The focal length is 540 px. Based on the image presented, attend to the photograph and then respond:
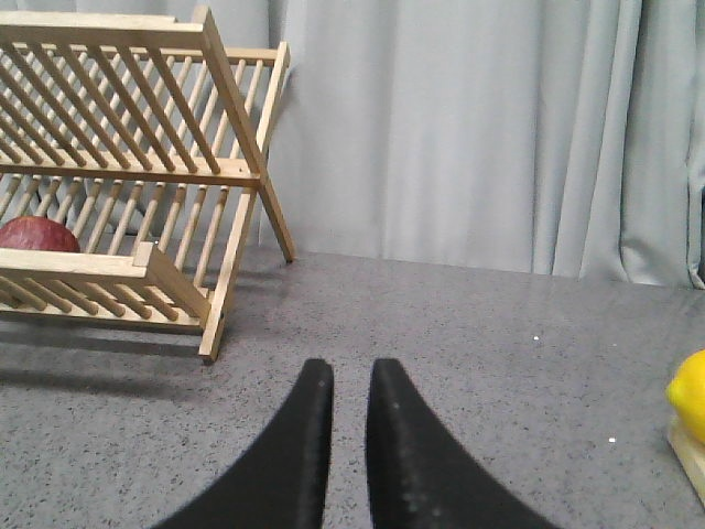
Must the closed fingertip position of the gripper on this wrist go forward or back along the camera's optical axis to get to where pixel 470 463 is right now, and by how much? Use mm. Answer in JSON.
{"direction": "back", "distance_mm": 39}

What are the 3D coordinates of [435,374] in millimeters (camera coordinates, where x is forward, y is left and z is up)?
(452, -69, -110)

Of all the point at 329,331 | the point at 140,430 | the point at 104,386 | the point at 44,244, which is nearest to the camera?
the point at 140,430

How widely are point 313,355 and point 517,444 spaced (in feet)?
0.600

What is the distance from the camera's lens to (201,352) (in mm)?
441

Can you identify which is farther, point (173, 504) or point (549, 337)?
point (549, 337)

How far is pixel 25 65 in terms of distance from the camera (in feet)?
1.318

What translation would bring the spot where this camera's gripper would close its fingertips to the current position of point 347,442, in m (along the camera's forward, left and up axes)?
(0.244, 0.003, -0.100)

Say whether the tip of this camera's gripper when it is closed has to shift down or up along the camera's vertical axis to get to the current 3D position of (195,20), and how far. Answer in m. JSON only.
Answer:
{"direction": "up", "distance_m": 0.180}

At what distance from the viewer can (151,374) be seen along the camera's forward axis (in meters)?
0.433

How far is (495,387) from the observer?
43.4 centimetres

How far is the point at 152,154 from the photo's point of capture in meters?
0.548

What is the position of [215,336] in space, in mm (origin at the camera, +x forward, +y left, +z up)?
(449, 114, -78)

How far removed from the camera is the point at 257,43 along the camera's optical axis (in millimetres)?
688

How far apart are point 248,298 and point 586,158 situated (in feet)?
1.408

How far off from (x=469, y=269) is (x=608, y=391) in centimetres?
29.1

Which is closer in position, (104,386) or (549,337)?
(104,386)

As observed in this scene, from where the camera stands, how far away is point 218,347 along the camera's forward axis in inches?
18.88

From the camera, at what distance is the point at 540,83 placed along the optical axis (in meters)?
0.663

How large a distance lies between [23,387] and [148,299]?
0.392 feet

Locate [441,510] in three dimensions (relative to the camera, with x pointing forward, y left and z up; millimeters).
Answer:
(66, -11, -33)

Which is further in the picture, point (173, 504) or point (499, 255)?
point (499, 255)

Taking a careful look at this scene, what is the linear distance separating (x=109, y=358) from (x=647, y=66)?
633 millimetres

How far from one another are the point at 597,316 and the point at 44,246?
535mm

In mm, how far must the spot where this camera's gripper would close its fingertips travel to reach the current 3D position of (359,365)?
352

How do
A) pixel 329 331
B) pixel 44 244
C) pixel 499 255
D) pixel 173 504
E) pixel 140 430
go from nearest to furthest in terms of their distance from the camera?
pixel 173 504
pixel 140 430
pixel 44 244
pixel 329 331
pixel 499 255

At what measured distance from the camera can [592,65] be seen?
24.49 inches
